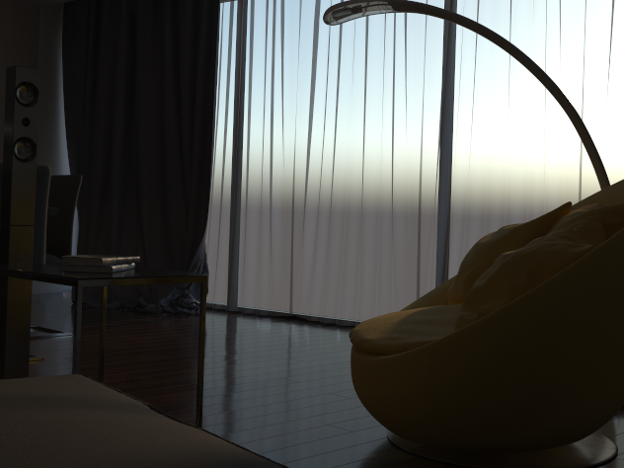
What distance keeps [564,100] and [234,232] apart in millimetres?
3408

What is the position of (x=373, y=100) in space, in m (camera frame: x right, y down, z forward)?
(0.42, -0.91, 5.87)

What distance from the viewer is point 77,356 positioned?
8.15 ft

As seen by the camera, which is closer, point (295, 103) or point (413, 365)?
point (413, 365)

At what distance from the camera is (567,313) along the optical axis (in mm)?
2273

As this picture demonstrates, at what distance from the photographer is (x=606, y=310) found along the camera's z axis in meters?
2.31

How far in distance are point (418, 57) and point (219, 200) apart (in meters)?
2.08

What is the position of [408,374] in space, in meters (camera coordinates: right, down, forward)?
(0.27, 0.40, 2.45)

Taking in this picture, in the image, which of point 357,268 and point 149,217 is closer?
point 357,268

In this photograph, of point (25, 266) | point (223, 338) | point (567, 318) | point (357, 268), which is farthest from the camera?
point (357, 268)

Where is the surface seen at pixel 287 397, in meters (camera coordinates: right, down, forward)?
(-0.10, 0.68, 3.66)

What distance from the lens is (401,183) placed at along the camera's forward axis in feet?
18.8

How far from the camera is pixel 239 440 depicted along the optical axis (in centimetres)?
294

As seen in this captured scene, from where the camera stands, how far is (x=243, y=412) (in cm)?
337

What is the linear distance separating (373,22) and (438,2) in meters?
0.51

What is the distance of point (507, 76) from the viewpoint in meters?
5.28

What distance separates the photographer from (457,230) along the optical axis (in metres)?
5.47

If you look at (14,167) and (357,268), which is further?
(357,268)

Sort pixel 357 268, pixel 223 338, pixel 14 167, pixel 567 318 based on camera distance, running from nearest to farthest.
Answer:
pixel 567 318 < pixel 14 167 < pixel 223 338 < pixel 357 268

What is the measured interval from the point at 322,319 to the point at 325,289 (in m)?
0.21

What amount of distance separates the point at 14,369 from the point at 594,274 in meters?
2.11

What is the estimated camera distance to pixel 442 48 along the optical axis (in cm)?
556

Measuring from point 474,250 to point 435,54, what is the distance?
2.58m
